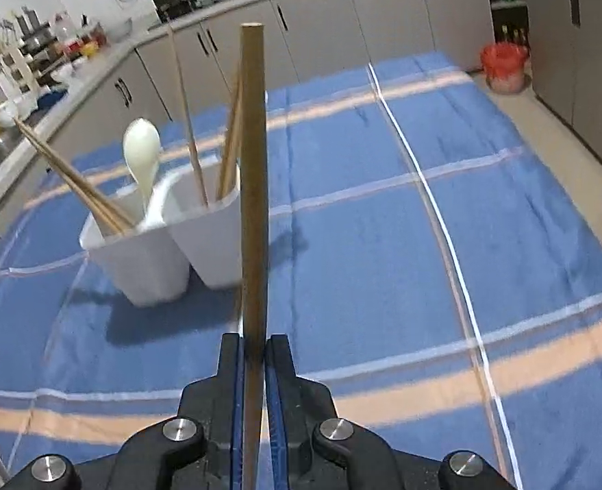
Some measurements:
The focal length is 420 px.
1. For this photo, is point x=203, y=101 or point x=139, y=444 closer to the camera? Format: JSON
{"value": "point x=139, y=444"}
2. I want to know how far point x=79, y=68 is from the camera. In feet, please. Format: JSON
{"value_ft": 6.3}
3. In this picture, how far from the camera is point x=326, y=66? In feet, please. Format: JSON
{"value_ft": 7.1}
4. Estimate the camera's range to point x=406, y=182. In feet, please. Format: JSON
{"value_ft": 1.4}
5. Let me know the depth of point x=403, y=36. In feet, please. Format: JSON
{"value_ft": 6.7}
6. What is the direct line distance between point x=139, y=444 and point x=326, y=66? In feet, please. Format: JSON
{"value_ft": 7.6}
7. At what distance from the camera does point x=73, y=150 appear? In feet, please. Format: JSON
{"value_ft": 4.4}
